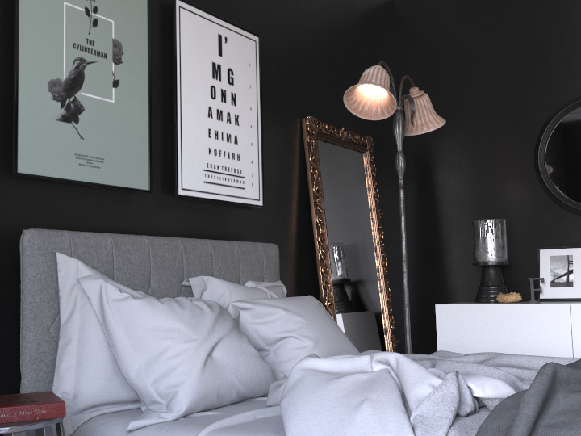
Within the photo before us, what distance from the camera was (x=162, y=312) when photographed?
2750 mm

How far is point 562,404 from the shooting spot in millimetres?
1896

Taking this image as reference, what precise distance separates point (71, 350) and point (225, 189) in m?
1.53

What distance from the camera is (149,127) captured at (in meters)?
3.55

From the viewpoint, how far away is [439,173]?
5.96 meters

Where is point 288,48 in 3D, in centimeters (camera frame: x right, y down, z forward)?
(-1, -114, 481)

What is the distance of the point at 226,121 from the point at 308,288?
4.38 feet

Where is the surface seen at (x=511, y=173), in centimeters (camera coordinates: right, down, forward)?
(173, -34, 564)

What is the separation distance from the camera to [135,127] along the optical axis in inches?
137

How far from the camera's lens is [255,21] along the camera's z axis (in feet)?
14.8

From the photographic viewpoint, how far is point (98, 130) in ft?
10.7

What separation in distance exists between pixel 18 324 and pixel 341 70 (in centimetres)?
332

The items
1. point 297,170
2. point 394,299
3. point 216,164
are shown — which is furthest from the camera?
point 394,299

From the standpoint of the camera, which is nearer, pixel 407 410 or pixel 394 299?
pixel 407 410

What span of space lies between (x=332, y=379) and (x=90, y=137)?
5.40ft

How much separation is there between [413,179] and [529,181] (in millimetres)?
960

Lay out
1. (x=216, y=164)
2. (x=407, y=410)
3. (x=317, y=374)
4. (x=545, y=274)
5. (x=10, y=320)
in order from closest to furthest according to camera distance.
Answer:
1. (x=407, y=410)
2. (x=317, y=374)
3. (x=10, y=320)
4. (x=216, y=164)
5. (x=545, y=274)

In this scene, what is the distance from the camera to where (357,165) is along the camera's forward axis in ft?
17.8

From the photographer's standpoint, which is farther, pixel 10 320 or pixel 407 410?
pixel 10 320

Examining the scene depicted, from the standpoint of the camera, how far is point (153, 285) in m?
3.32

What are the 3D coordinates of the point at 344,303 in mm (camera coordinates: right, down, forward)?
(372, 584, 4916)

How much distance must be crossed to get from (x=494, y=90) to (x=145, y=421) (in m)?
4.29

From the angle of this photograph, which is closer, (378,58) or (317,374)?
(317,374)
